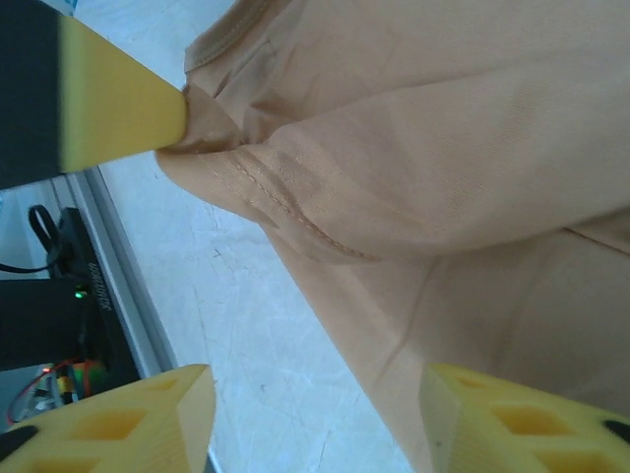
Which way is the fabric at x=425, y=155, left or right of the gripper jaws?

Hmm, right.

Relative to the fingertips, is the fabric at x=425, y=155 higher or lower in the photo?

The fabric at x=425, y=155 is higher in the photo.

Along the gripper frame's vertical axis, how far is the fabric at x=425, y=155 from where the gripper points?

Go 4.7 centimeters up.

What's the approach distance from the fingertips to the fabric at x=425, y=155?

It's 3.2 centimeters.

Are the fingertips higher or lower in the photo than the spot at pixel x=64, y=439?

The fingertips are higher in the photo.

